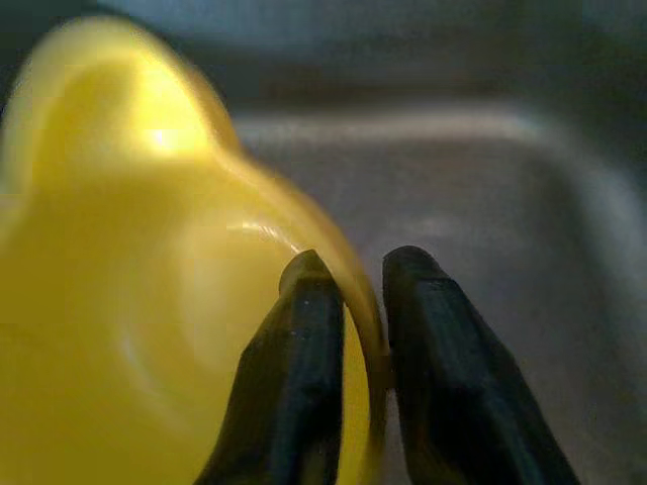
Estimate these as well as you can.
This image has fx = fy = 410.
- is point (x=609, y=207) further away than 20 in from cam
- No
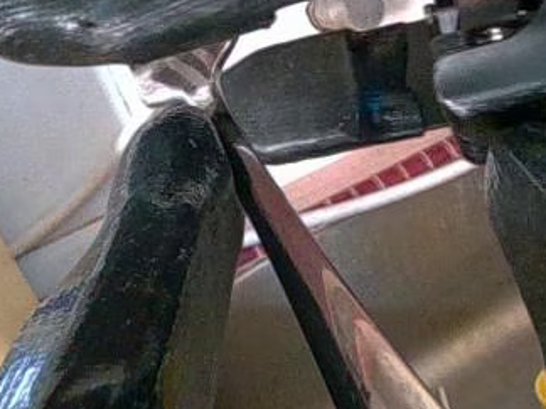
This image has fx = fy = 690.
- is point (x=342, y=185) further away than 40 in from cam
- No
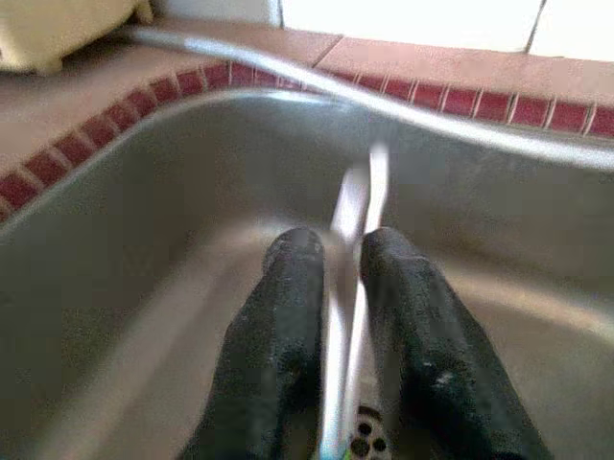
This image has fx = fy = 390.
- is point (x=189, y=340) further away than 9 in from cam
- Yes
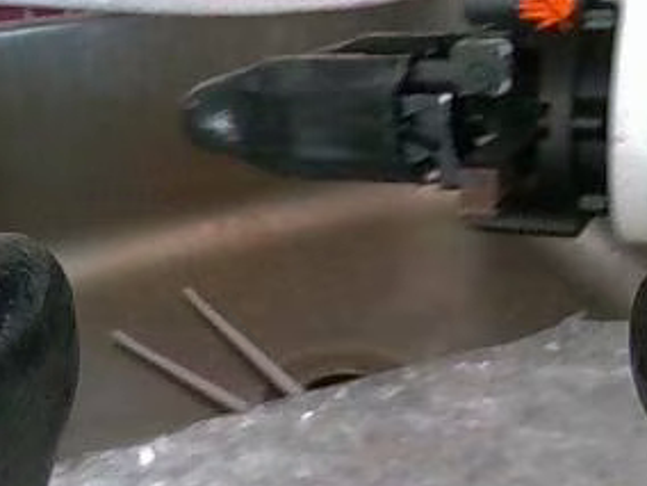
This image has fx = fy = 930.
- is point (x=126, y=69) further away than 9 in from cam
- Yes
